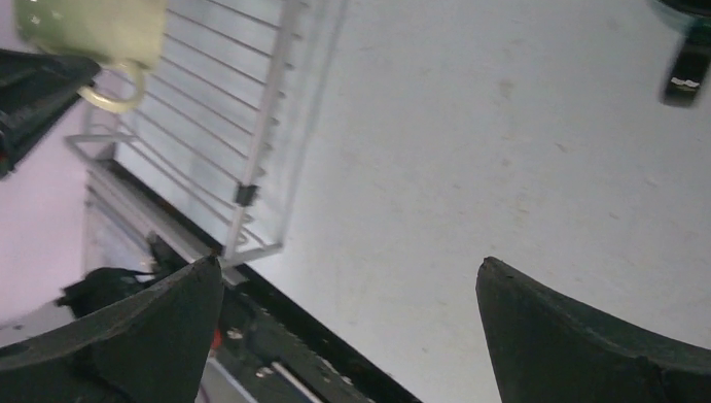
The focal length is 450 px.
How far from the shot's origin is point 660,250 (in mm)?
265

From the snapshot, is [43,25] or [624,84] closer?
[624,84]

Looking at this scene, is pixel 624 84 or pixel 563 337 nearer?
pixel 563 337

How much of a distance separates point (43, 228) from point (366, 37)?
2.031 feet

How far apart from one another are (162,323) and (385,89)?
0.976 feet

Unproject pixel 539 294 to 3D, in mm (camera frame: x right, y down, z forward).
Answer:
(44, 22, 106)

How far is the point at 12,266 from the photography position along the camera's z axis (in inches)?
26.56

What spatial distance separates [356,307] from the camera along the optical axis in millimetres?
414

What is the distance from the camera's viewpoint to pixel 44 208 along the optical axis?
2.217 ft

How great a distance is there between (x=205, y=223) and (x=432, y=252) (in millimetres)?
302

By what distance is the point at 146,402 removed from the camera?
0.301 feet

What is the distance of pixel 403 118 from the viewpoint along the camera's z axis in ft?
1.170

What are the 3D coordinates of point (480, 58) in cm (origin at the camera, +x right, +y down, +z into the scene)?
(8.8, -10.1, 31.4)

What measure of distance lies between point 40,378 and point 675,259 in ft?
1.011

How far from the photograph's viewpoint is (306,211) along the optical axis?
0.435 metres

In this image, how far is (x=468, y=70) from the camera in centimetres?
32.0

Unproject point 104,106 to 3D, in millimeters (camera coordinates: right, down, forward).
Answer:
(-180, -68, 316)

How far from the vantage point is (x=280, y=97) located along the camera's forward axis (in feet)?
1.409

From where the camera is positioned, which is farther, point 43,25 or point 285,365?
point 285,365

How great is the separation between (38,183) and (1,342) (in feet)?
1.144

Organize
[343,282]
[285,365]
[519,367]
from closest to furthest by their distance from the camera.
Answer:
[519,367], [343,282], [285,365]

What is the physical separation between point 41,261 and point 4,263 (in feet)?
0.165

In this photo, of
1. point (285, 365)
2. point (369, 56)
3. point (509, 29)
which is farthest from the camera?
point (285, 365)
